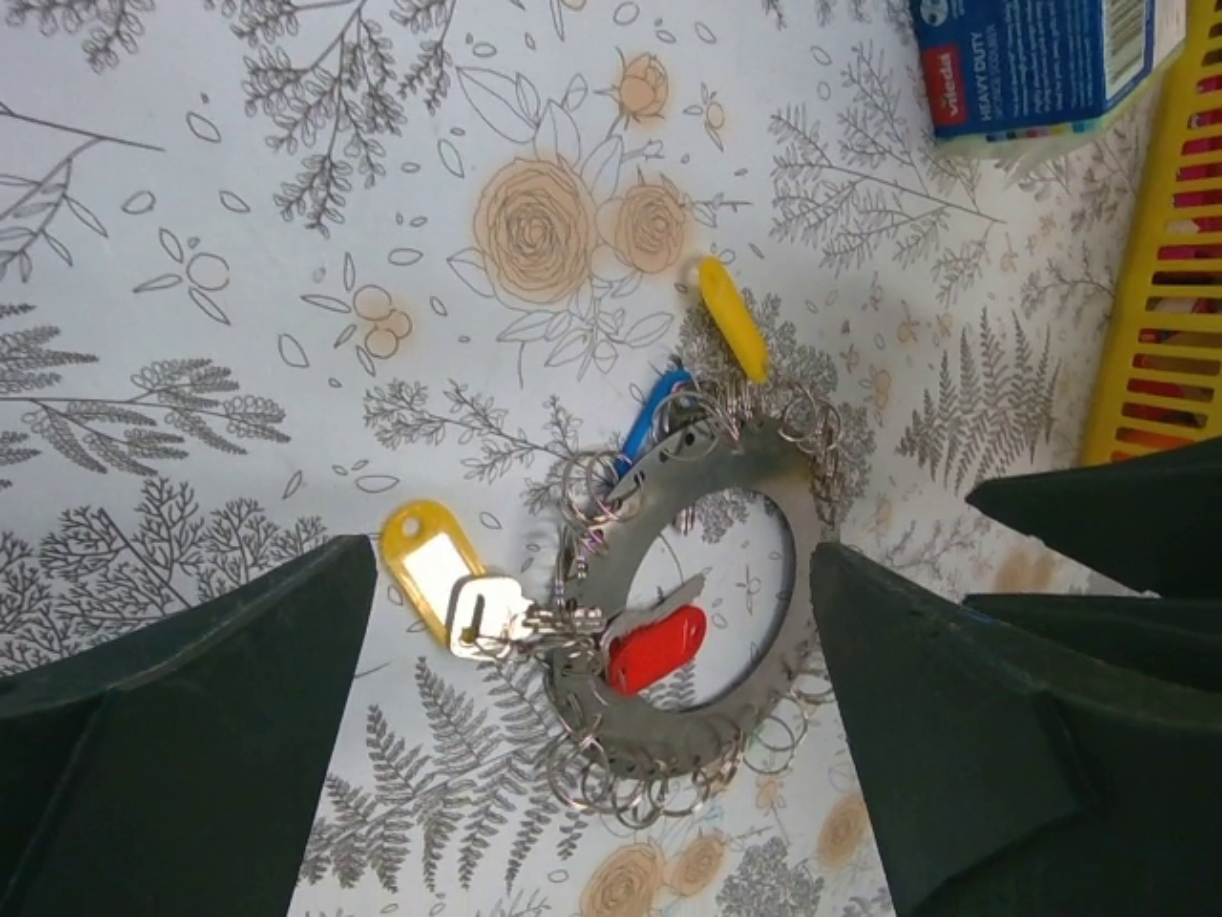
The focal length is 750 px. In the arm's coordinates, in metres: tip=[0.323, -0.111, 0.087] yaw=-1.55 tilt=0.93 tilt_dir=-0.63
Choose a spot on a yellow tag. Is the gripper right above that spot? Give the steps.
Yellow tag: pixel (426, 549)
Going straight down, the gripper lands at: (432, 494)
Error right in the picture ≈ -0.001 m
Error up in the picture ≈ -0.015 m
Picture right, in the arm's axes = (cos(yaw), sin(yaw)) = (cos(-1.55), sin(-1.55)) = (0.021, -1.000)
Picture up, in the arm's axes = (-sin(yaw), cos(yaw)) = (1.000, 0.021)
Move = error right * picture right + error up * picture up = -0.001 * (0.021, -1.000) + (-0.015) * (1.000, 0.021) = (-0.015, 0.001) m
Target = tip + move = (0.323, -0.111) + (-0.015, 0.001) = (0.308, -0.110) m
Length of the move = sqrt((-0.015)^2 + 0.001^2) = 0.015 m
Lined up (within 0.02 m)? 0.015 < 0.02, so yes
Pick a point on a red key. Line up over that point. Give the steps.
Red key: pixel (659, 648)
Going straight down, the gripper lands at: (432, 494)
Error right in the picture ≈ 0.080 m
Error up in the picture ≈ -0.065 m
Picture right, in the arm's axes = (cos(yaw), sin(yaw)) = (cos(-1.55), sin(-1.55)) = (0.021, -1.000)
Picture up, in the arm's axes = (-sin(yaw), cos(yaw)) = (1.000, 0.021)
Move = error right * picture right + error up * picture up = 0.080 * (0.021, -1.000) + (-0.065) * (1.000, 0.021) = (-0.063, -0.081) m
Target = tip + move = (0.323, -0.111) + (-0.063, -0.081) = (0.260, -0.192) m
Length of the move = sqrt((-0.063)^2 + (-0.081)^2) = 0.103 m
Lined up before the move (within 0.02 m)? 0.103 >= 0.02, so no
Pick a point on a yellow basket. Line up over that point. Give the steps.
Yellow basket: pixel (1159, 377)
Going straight down, the gripper lands at: (432, 494)
Error right in the picture ≈ 0.421 m
Error up in the picture ≈ 0.018 m
Picture right, in the arm's axes = (cos(yaw), sin(yaw)) = (cos(-1.55), sin(-1.55)) = (0.021, -1.000)
Picture up, in the arm's axes = (-sin(yaw), cos(yaw)) = (1.000, 0.021)
Move = error right * picture right + error up * picture up = 0.421 * (0.021, -1.000) + 0.018 * (1.000, 0.021) = (0.027, -0.421) m
Target = tip + move = (0.323, -0.111) + (0.027, -0.421) = (0.350, -0.532) m
Length of the move = sqrt(0.027^2 + (-0.421)^2) = 0.422 m
Lined up before the move (within 0.02 m)? 0.422 >= 0.02, so no
